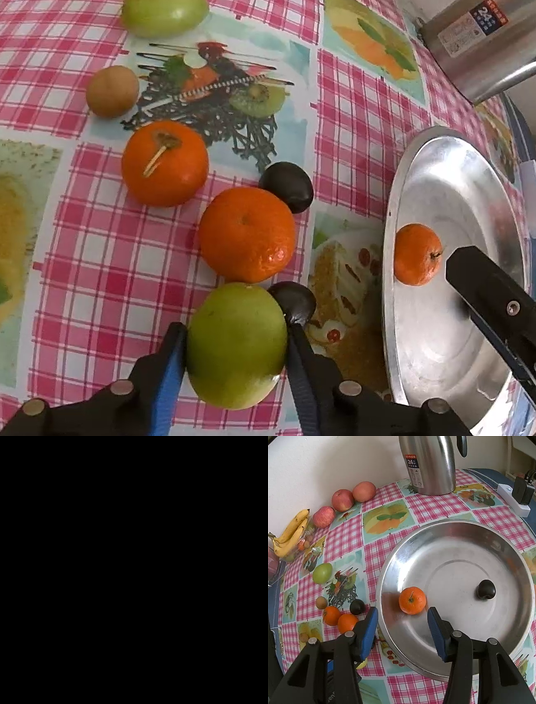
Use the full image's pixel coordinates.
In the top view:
Please report the distance between the lens and the spot at pixel x=87, y=186. Answer in centimetres.
Answer: 12.1cm.
Please report the distance between the lens and the green fruit located at x=236, y=345. Answer in centimetres.
Answer: 9.4cm.
Please report the distance between the lens and the dark plum located at x=293, y=303. Answer in centimetres.
Answer: 12.8cm.
Please report the distance between the lens and the spot at pixel x=285, y=113. Answer in centimetres.
Answer: 17.4cm.
Please report the distance between the lens and the spot at pixel x=319, y=292. Answer in centimetres.
Answer: 15.7cm.
Please report the distance between the lens and the spot at pixel x=349, y=416. Answer in centimetres.
Answer: 6.6cm.
If you stretched a string from the spot at pixel x=285, y=113 straight to the dark plum located at x=293, y=303, how long would it be? Answer in centimetres.
Answer: 10.9cm.
What's the distance to the spot at pixel x=192, y=337 from the camera position? Answer in centimetres.
Answer: 9.9cm.
